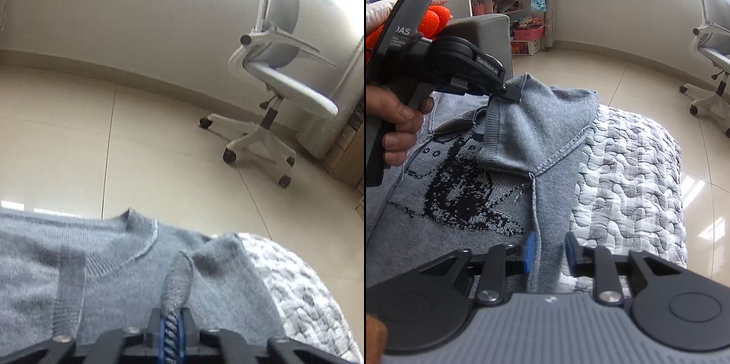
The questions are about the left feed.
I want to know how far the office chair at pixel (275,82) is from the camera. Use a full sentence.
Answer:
Seen from the camera, the office chair at pixel (275,82) lies at a depth of 1.35 m.
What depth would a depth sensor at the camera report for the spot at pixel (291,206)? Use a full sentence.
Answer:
In this image, the depth of the spot at pixel (291,206) is roughly 1.40 m.
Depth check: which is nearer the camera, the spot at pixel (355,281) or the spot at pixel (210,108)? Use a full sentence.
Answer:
Comparing the spot at pixel (355,281) and the spot at pixel (210,108), the smaller distance from the camera belongs to the spot at pixel (355,281).
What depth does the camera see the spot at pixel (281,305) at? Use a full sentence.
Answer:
The distance between the lens and the spot at pixel (281,305) is 0.26 m.
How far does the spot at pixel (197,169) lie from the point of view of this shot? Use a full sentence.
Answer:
From the lens, the spot at pixel (197,169) is about 1.33 m away.
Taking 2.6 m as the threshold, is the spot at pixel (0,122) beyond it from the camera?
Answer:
no
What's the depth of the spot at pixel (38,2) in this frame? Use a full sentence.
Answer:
The picture puts the spot at pixel (38,2) at a depth of 1.51 m.
